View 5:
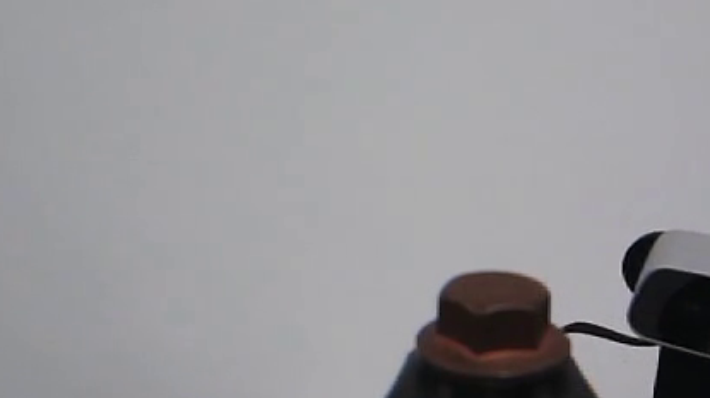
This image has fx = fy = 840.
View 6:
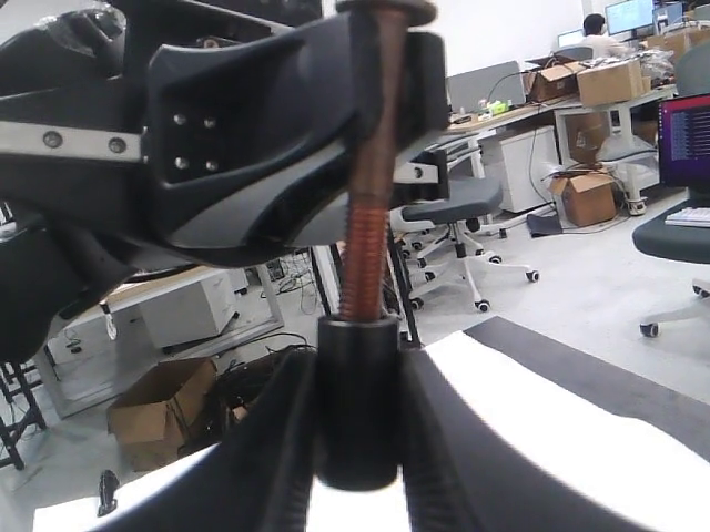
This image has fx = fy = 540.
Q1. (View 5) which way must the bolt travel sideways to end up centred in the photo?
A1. left

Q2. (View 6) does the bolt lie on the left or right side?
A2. left

